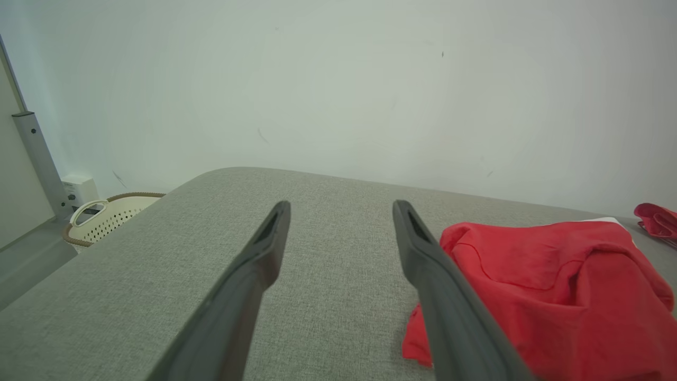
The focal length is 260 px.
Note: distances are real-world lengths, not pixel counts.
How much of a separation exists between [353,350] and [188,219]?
0.837ft

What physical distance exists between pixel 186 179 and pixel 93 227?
0.818 feet

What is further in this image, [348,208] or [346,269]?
[348,208]

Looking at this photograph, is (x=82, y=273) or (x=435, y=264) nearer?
(x=435, y=264)

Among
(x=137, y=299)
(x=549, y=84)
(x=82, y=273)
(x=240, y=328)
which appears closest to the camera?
(x=240, y=328)

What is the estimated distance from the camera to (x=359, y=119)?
0.59 m

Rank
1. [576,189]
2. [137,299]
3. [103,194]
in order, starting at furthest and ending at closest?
[103,194] > [576,189] > [137,299]

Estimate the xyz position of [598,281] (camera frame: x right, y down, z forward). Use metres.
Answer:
(0.189, 0.060, 0.175)

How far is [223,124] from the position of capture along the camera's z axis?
2.052ft

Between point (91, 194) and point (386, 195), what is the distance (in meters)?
0.87

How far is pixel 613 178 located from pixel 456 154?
38.5 cm

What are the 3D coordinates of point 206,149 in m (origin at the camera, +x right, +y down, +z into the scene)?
(-0.339, -0.130, 0.656)

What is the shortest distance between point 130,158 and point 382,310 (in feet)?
2.63

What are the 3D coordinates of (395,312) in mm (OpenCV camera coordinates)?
(50, 98, 219)

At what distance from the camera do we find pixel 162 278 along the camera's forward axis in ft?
0.77

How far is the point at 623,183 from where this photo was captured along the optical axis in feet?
1.89

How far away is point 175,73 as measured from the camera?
1.930 feet

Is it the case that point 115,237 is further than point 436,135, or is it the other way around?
point 436,135

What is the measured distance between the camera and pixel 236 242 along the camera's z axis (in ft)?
0.93

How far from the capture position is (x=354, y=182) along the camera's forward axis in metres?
0.45

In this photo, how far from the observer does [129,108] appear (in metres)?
0.63

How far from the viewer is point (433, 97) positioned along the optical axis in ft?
1.81

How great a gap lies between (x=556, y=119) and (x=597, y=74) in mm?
111
